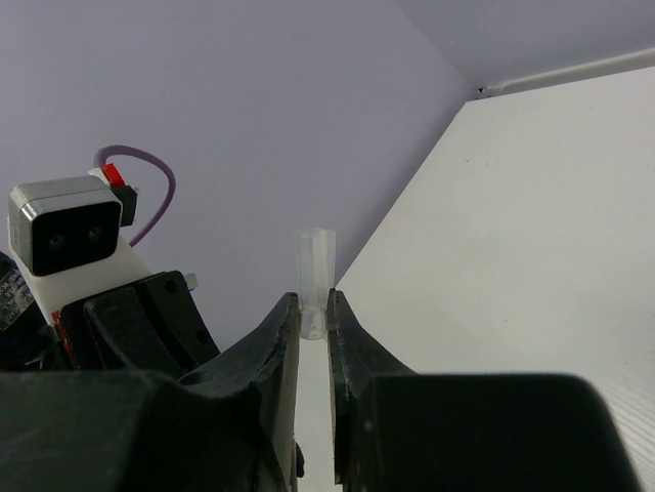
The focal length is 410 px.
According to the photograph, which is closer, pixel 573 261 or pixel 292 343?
pixel 292 343

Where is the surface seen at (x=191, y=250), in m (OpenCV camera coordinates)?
(-0.239, 0.003, 0.701)

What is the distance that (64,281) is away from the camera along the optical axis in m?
0.20

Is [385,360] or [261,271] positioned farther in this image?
[261,271]

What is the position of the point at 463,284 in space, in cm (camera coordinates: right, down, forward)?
(15.7, 4.2, 47.7)

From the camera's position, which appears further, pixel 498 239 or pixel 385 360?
pixel 498 239

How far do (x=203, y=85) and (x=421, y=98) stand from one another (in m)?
0.39

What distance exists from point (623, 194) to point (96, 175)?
0.43 metres

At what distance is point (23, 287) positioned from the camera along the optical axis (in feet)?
0.76

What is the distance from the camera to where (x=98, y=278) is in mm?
212

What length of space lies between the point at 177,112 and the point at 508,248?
531 millimetres

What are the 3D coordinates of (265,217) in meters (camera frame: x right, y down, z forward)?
(-0.114, -0.055, 0.723)

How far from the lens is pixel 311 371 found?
2.103ft

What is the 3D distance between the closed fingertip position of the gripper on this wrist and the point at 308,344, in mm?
571

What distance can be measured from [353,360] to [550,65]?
673 millimetres

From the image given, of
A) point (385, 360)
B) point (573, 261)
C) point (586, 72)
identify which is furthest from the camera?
point (586, 72)

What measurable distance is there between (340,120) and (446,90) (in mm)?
219

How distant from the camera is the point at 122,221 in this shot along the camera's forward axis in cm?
22.2

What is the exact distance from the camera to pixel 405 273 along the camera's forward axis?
0.59 metres

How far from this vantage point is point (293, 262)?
2.478ft

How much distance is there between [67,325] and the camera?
0.19 m

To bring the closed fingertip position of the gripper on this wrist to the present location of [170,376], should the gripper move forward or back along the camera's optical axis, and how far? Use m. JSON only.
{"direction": "forward", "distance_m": 0.042}

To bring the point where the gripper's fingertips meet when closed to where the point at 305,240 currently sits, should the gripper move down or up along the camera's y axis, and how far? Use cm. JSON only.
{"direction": "up", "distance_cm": 2.2}

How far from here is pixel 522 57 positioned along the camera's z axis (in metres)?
0.62

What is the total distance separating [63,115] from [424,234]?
22.35 inches

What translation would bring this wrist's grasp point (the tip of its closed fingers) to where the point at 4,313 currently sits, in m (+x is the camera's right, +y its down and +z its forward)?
(-0.178, 0.017, 0.076)

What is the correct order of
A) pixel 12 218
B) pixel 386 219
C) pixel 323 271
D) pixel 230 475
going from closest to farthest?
1. pixel 230 475
2. pixel 323 271
3. pixel 12 218
4. pixel 386 219
